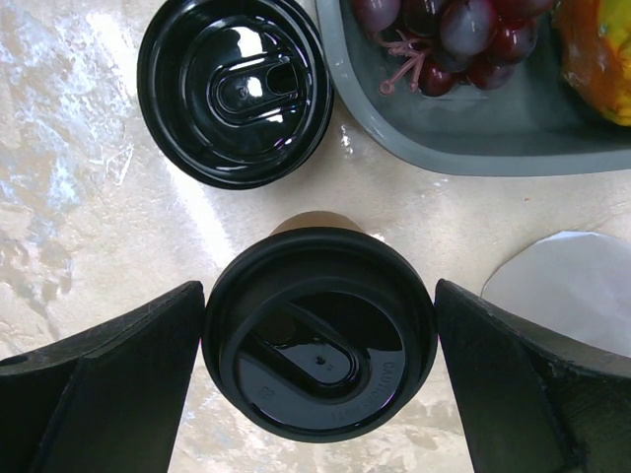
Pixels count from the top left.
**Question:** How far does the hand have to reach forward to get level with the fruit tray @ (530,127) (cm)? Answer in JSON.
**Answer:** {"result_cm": 9.9}

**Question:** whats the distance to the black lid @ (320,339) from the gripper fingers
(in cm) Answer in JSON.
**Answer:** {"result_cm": 2.1}

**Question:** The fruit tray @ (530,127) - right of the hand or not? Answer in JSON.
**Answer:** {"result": true}

